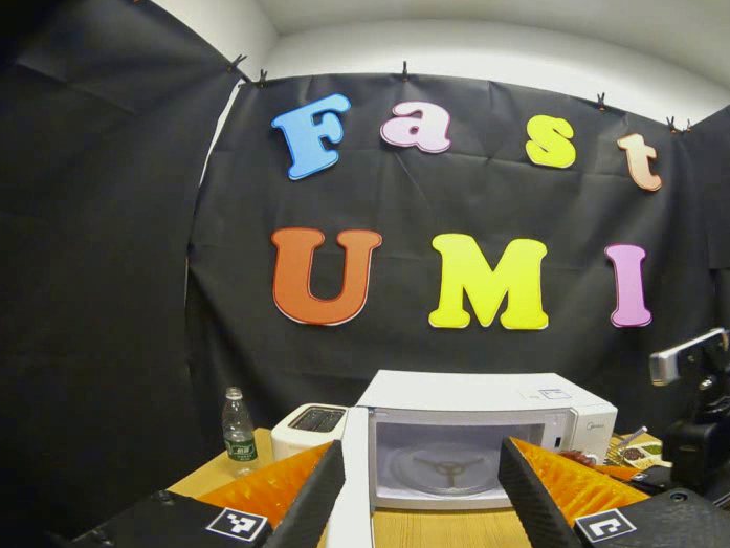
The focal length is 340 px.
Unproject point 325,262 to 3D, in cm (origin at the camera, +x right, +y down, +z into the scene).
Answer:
(-11.0, -3.6, 91.3)

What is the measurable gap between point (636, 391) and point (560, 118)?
1.097 metres

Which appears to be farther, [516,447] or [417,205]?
[417,205]

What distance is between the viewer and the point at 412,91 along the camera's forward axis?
1.025 metres

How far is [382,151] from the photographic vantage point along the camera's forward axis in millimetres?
981

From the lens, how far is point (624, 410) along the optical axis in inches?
27.69

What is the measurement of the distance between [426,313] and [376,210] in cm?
36.0

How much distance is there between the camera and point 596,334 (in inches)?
30.15

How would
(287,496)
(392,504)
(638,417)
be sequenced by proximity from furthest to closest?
1. (638,417)
2. (392,504)
3. (287,496)

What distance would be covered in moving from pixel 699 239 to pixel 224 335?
1.605m

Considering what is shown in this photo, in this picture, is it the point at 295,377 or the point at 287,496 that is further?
the point at 295,377

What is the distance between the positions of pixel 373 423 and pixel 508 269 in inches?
25.25

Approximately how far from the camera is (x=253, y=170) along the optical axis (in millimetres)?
963

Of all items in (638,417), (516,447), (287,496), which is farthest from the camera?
(638,417)

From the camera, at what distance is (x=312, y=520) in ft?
0.278

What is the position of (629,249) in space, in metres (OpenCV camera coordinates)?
(0.802, -0.103, 0.792)

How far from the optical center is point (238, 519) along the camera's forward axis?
0.066m

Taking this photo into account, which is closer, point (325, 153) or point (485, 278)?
point (485, 278)

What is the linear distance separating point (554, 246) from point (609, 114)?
760 millimetres

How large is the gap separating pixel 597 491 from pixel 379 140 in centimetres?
108.3

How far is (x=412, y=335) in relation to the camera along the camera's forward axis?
0.854 m

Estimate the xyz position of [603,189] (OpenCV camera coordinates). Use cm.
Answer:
(75.9, -33.9, 86.0)

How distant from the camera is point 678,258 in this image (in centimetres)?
75.4
